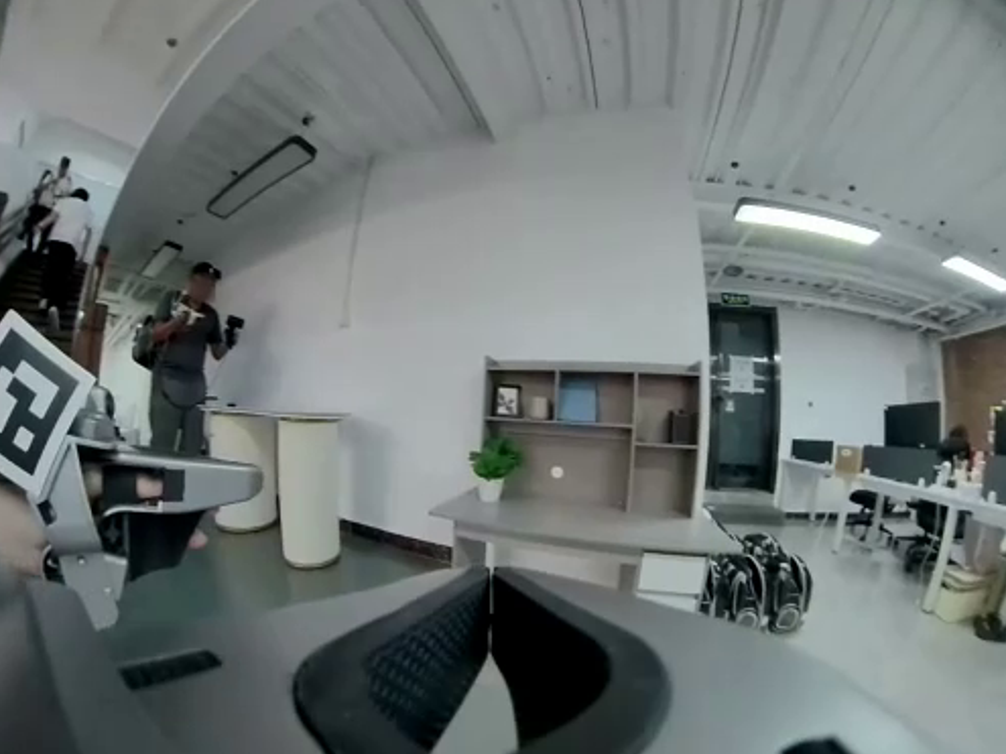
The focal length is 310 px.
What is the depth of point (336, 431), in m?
1.408
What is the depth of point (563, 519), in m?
1.030
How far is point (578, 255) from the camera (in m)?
1.282
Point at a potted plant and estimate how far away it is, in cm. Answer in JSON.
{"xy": [496, 460], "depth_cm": 118.3}
